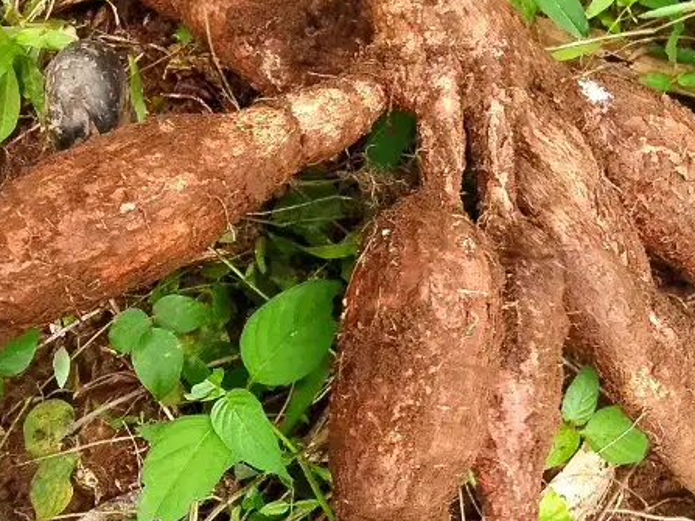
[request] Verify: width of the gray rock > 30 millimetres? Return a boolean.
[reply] true
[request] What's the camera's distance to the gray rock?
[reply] ~557 millimetres
